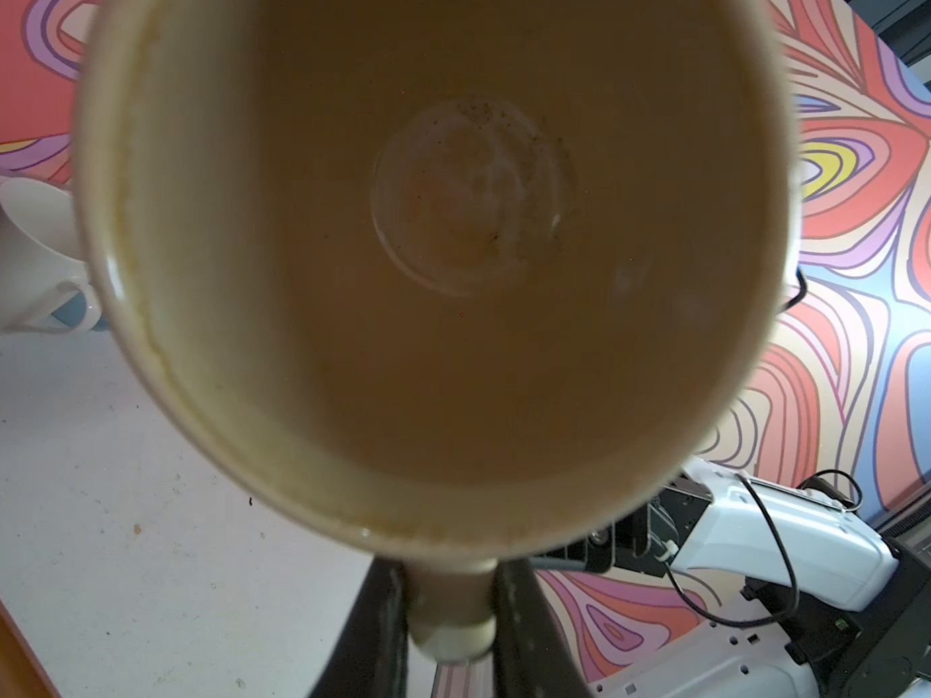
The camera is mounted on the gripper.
### Is the gripper to the left of the white cup at (7,263) in the image?
nope

### how far do I still have to push forward to be even with the white cup at (7,263)
Report lengths in cm. Round it. Leave out the unit.
24

